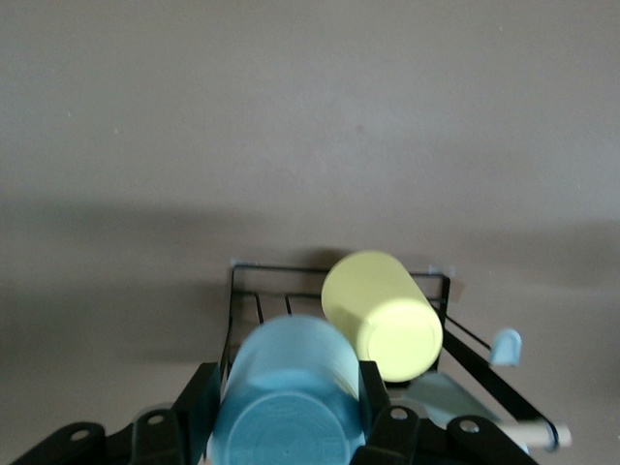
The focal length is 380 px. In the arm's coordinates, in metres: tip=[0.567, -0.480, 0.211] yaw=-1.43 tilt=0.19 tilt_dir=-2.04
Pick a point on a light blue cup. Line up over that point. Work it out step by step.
Light blue cup: at (289, 391)
Going straight down, the gripper lands at: (289, 378)
Offset right in the picture ≈ -0.003 m
Offset up in the picture ≈ 0.019 m (measured in the arm's xy plane; from this camera angle, the point appears below the landing spot)
Picture right, in the arm's axes = (cos(yaw), sin(yaw)) = (cos(-1.43), sin(-1.43)) = (0.140, -0.990)
Picture up, in the arm's axes = (-sin(yaw), cos(yaw)) = (0.990, 0.140)
Move = offset right × picture right + offset up × picture up = -0.003 × (0.140, -0.990) + 0.019 × (0.990, 0.140) = (0.018, 0.006) m
Goal = tip + move = (0.567, -0.480) + (0.018, 0.006) = (0.585, -0.474) m
Length of the move = √(0.018² + 0.006²) = 0.019 m
Already lined up (within 0.02 m)? 0.019 < 0.02, so yes
